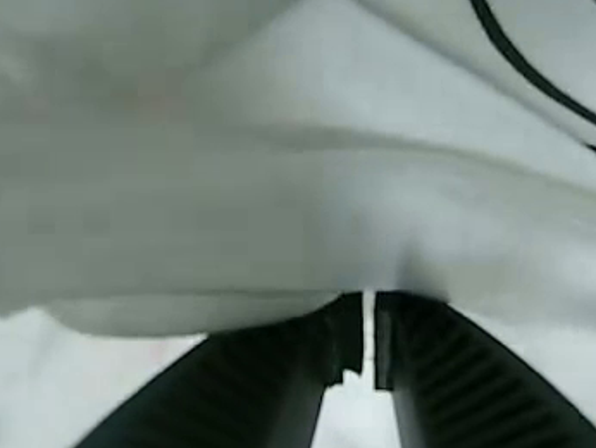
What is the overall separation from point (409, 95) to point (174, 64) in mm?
39

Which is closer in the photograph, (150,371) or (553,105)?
(553,105)

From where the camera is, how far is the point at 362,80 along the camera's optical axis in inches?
4.99

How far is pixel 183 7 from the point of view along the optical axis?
0.416ft

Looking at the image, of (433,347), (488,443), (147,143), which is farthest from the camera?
(147,143)

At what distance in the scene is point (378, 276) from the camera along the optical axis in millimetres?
139

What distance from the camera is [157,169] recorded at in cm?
13.6

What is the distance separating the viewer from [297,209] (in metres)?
0.137

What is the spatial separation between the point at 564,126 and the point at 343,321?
51 millimetres

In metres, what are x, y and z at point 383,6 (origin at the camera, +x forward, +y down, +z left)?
(0.124, -0.035, -0.014)

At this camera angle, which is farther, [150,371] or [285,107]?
[150,371]

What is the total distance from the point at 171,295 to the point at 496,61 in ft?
0.233

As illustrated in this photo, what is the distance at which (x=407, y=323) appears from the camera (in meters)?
0.122

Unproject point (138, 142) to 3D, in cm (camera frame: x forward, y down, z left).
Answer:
(13.4, -1.4, 2.6)

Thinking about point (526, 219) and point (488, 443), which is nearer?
point (488, 443)

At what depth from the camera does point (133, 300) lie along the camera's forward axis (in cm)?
14.6

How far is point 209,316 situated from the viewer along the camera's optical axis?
147mm

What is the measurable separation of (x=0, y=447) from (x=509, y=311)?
10.3 centimetres

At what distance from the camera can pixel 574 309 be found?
0.141m

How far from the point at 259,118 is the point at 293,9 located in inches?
0.75

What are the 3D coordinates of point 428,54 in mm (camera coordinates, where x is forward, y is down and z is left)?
(125, -28, -21)

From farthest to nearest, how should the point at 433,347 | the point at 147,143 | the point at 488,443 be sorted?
the point at 147,143
the point at 433,347
the point at 488,443

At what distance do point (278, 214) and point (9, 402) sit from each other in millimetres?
67
